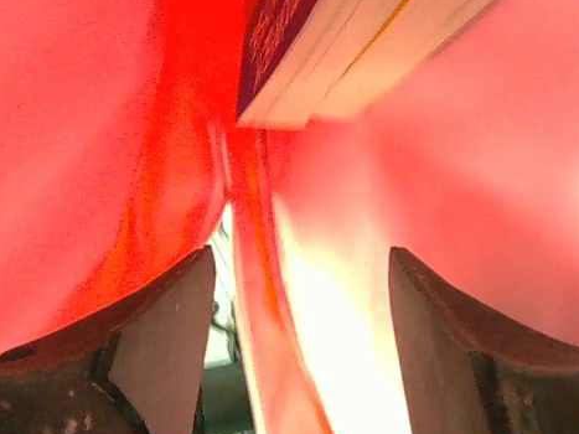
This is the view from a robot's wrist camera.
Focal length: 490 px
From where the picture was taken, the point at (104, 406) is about 77 millimeters away.
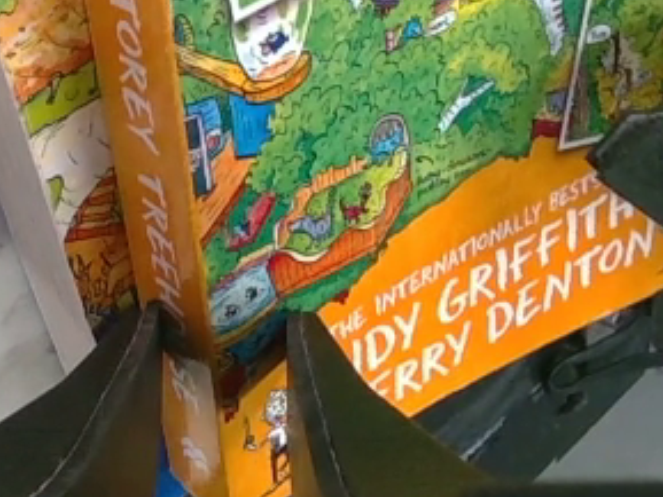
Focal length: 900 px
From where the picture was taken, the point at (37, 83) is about 120 millimeters away.
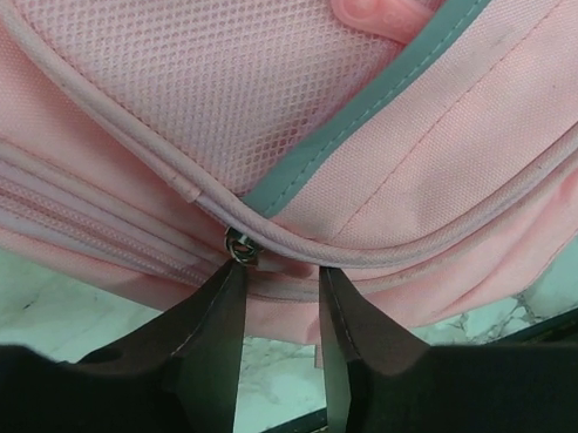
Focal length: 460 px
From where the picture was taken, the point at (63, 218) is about 131 millimeters away.
